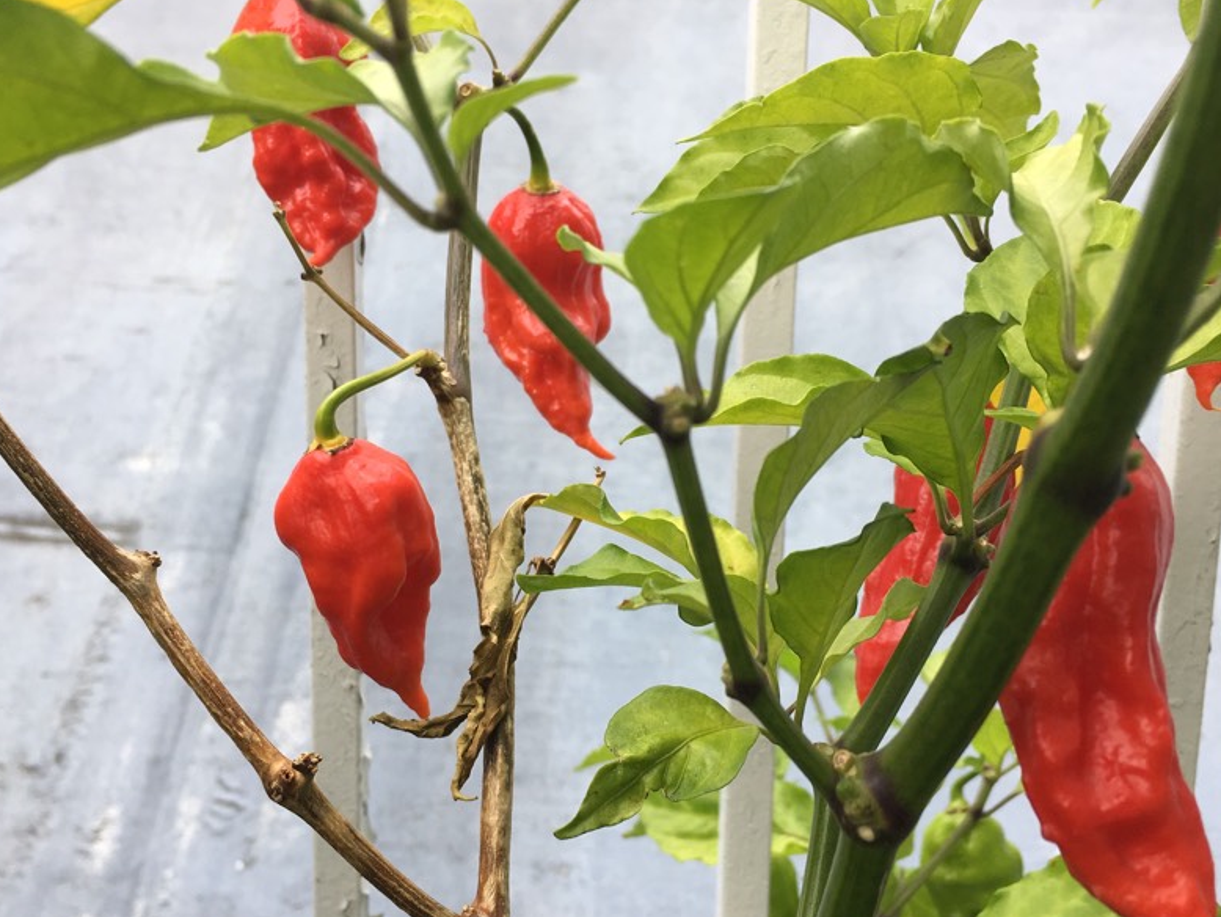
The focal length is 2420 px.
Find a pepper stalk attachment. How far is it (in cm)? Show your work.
Position in the image: (355, 388)
Edge pixels: (311, 432), (430, 349)
Size in pixels = sqrt((430 - 311)**2 + (432 - 349)**2) = 145 px
Physical size ~ 2.9 cm
Distance = focal length * physical size / size in pixels = 2420 * 2.9 / 145 = 48.4 cm
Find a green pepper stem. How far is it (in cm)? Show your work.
Position in the image: (732, 627)
Edge pixels: (664, 440), (815, 795)
Size in pixels = sqrt((815 - 664)**2 + (795 - 440)**2) = 386 px
Physical size ~ 5.7 cm
Distance = focal length * physical size / size in pixels = 2420 * 5.7 / 386 = 35.7 cm
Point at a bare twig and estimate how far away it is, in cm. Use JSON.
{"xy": [162, 622], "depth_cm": 47.1}
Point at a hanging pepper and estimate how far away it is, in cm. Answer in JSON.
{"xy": [1118, 737], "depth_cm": 38.8}
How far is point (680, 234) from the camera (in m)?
0.337
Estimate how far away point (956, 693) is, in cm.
35.5
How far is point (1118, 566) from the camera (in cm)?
38.7
